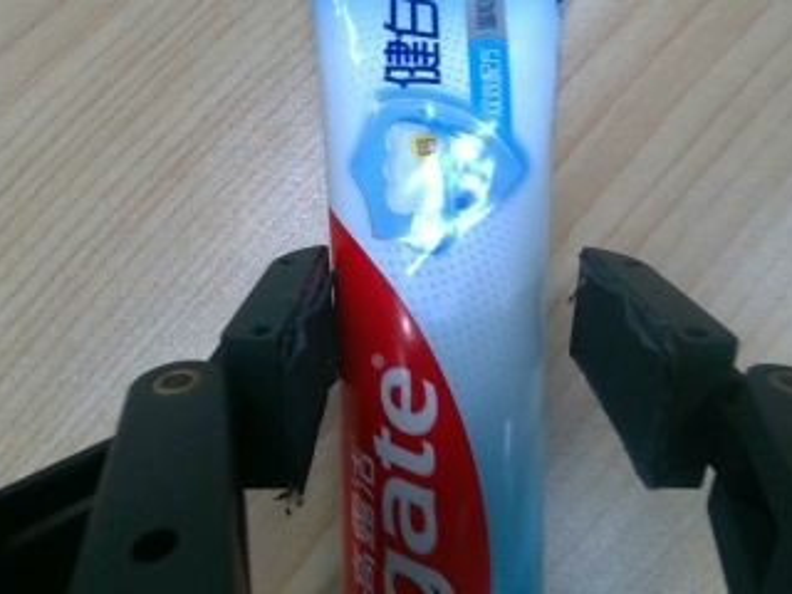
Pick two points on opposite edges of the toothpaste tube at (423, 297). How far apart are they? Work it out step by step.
Real size: about 3.3 cm
Endpoints: (337, 297), (543, 297)
Size in the image = 543 - 337 = 206 px
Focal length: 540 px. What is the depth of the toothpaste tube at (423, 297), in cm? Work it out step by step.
Depth = focal length * real size / size in the image = 540 * 3.3 / 206 = 8.7 cm
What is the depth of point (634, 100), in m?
0.123
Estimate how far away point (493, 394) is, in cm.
8.2
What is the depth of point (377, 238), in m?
0.082
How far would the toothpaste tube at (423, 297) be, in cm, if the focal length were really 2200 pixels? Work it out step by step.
Depth = focal length * real size / size in the image = 2200 * 3.3 / 206 = 35.2 cm
